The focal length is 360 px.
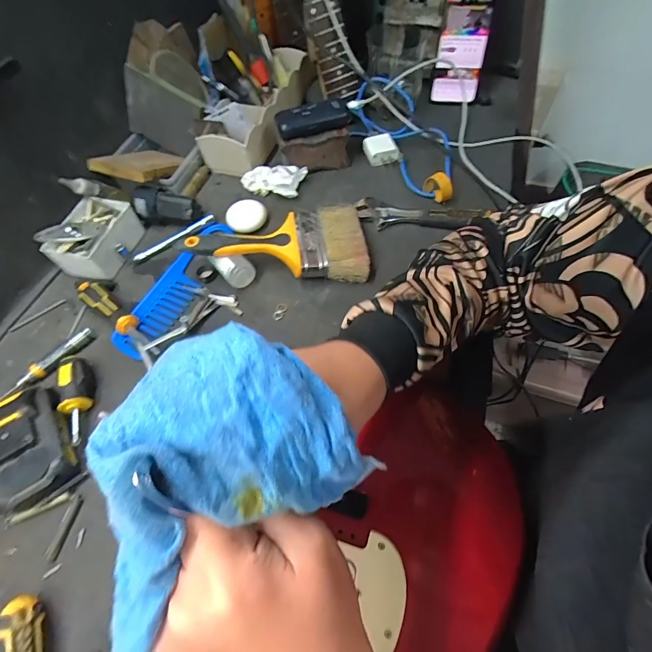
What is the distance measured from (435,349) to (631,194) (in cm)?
16.7

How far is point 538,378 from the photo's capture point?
75.9 centimetres

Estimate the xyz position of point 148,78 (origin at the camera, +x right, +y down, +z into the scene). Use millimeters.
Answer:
(-254, -354, 522)

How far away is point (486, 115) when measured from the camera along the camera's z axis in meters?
0.605

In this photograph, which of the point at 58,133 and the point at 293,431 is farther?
the point at 58,133

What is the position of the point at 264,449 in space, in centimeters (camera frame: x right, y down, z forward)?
(-2.7, 5.4, 15.9)

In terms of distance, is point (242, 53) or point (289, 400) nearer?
point (289, 400)

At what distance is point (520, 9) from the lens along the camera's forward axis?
55.0 centimetres

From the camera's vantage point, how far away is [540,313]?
1.083ft

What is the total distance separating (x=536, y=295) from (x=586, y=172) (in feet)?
1.895

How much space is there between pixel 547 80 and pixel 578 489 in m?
0.786

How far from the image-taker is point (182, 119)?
1.822 ft

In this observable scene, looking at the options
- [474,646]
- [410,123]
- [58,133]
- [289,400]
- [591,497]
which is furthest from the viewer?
[410,123]

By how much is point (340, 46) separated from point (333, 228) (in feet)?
1.076

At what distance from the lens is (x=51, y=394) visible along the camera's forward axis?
39.2cm

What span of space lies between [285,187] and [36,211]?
12.67 inches

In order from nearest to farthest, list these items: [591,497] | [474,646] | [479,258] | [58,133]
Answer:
[591,497] → [479,258] → [474,646] → [58,133]

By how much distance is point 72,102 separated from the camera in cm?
49.7

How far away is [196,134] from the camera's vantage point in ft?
1.806

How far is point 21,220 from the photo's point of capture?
1.493 feet

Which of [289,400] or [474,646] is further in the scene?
[474,646]

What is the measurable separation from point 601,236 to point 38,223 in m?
0.610

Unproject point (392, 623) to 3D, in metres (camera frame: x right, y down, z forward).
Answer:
(0.048, 0.214, 0.262)
